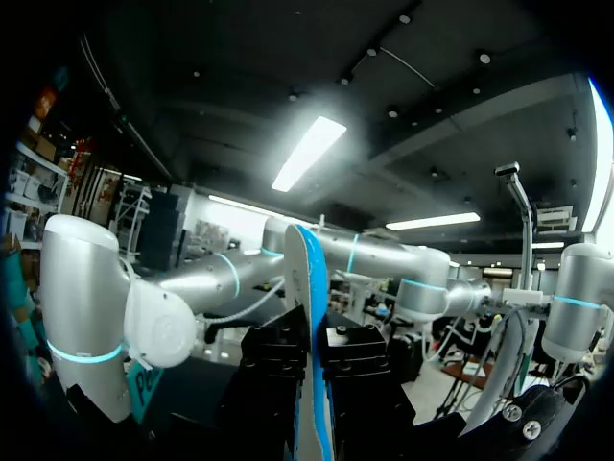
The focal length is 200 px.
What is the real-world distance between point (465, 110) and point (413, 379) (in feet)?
9.402

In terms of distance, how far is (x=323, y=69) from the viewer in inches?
59.78

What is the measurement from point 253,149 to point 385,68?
97.27 inches

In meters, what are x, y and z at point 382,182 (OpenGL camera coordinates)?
(1.213, 0.927, -3.327)

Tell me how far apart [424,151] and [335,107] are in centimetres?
131.3

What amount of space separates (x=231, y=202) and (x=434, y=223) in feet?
15.506

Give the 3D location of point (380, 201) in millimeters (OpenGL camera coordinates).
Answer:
(1392, 718, -3993)

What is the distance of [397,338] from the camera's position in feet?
5.945

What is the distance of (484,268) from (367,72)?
525.6 cm

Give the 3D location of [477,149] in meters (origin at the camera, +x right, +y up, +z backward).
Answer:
(2.104, 1.109, -1.779)

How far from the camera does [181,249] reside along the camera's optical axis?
5.733ft

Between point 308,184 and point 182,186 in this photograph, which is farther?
point 182,186

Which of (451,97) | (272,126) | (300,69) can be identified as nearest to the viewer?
(451,97)

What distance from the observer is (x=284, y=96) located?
1964mm

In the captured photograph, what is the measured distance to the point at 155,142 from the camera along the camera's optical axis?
291.5 centimetres

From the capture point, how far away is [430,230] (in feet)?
15.134

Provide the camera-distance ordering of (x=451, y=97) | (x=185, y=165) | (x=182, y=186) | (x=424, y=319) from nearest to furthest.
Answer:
(x=424, y=319)
(x=451, y=97)
(x=185, y=165)
(x=182, y=186)

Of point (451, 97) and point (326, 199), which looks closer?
point (451, 97)

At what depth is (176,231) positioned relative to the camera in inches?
58.45

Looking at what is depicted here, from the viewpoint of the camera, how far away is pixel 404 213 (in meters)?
4.208

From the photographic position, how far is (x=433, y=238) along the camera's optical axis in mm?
4946

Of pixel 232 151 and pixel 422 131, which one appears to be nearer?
pixel 422 131

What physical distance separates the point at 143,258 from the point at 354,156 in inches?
115.94
